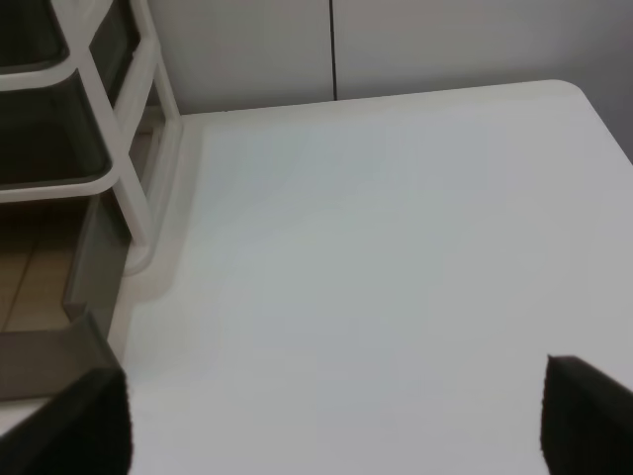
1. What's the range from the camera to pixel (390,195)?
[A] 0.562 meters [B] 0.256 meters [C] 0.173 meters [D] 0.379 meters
A
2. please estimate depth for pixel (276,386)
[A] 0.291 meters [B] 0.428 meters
B
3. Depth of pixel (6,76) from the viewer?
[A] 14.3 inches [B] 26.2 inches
A
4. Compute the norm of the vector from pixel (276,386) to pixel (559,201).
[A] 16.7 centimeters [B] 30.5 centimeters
B
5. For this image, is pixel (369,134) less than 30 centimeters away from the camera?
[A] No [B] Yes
A
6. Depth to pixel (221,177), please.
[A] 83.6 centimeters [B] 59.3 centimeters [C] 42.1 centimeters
B
